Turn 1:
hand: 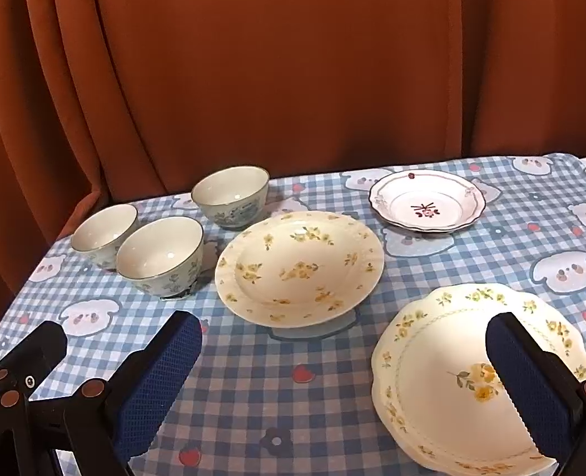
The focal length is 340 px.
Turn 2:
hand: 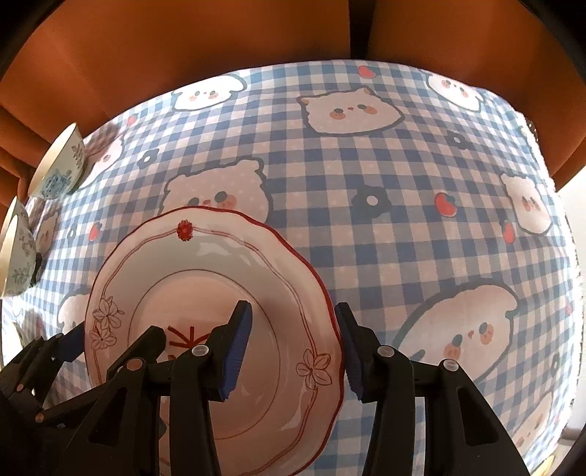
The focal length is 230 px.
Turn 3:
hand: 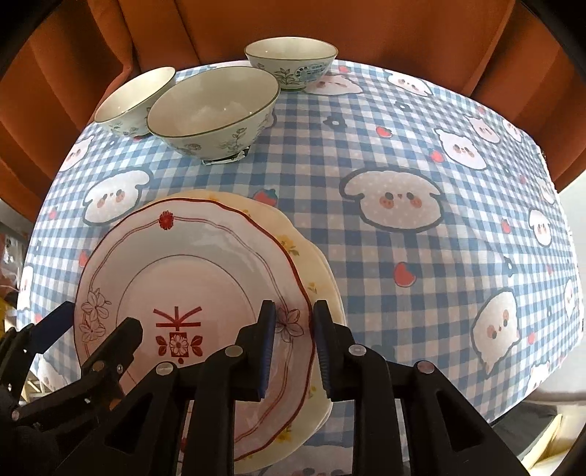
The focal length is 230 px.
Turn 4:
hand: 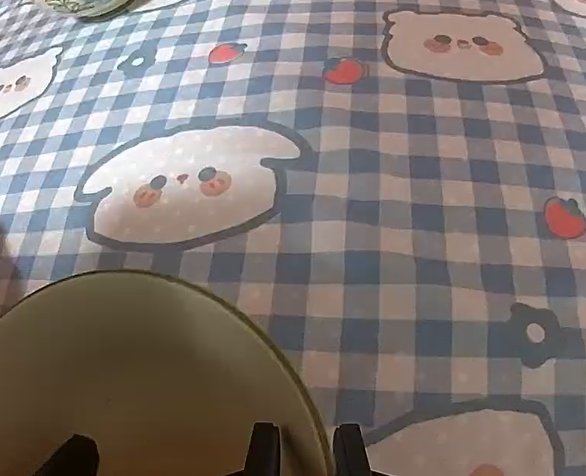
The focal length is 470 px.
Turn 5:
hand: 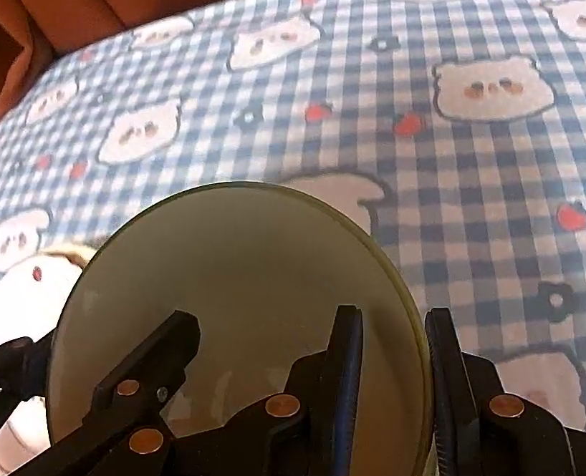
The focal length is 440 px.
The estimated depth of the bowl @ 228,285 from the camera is 14.1 cm.
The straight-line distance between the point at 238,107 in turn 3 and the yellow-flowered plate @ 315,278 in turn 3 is 18.8 cm.
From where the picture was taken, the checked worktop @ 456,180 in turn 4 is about 20.8 cm away.
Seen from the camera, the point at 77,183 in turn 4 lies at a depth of 24.1 cm.
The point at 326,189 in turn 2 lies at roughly 15.9 cm from the camera.
